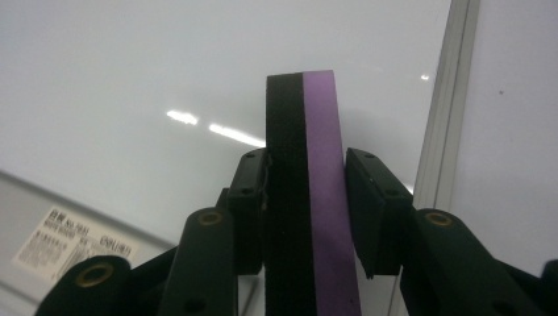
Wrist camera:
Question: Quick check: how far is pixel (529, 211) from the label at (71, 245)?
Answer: About 23.2 cm.

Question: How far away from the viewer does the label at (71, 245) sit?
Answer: About 14.0 cm.

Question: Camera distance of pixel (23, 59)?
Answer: About 20.3 cm.

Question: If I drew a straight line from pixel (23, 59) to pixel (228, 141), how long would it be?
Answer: About 16.9 cm.

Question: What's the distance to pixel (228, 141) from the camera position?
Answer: About 16.8 cm.

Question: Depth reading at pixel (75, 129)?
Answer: About 17.8 cm.

